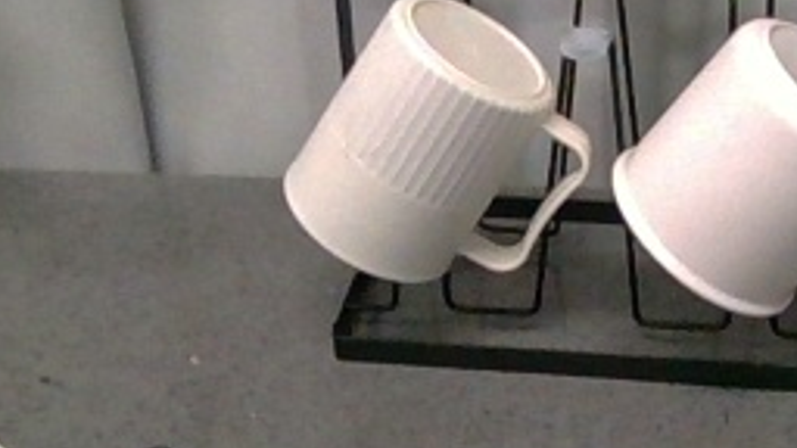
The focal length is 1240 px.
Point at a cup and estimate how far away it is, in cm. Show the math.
Pixel: (412, 154)
Opposite edges: (371, 274), (520, 41)
Apparent span = sqrt((520 - 371)^2 + (274 - 41)^2) = 277 px
Actual span: about 11.7 cm
Depth = focal length * actual span / apparent span = 1240 * 11.7 / 277 = 52.4 cm
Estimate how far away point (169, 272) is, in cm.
63.3
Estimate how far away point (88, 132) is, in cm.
71.6
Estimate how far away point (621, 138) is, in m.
0.551
